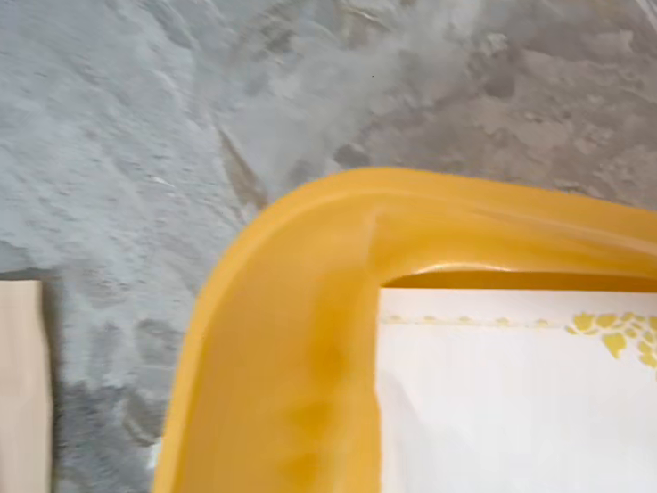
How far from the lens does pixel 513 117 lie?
0.183 m

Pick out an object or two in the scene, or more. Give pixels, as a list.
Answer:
- shallow mustard-yellow plastic storage box [555, 212]

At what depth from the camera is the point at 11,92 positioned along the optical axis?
0.299 metres

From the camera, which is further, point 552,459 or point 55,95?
point 55,95

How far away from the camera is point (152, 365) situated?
252mm

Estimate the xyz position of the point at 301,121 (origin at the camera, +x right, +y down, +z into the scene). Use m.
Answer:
(-0.007, -0.042, 0.224)

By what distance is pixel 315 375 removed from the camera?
0.185 meters

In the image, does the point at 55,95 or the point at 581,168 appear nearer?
the point at 581,168

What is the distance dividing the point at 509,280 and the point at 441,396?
0.039 meters

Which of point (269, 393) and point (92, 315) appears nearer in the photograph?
point (269, 393)

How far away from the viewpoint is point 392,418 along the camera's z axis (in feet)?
0.609

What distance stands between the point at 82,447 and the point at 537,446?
18.3cm

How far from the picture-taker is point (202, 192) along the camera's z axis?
0.245 meters

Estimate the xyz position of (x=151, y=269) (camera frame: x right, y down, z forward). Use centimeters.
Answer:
(-6.2, 0.8, 25.5)

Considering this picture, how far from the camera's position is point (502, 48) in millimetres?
186

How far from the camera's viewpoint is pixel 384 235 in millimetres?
167

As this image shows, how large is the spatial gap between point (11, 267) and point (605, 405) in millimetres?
246
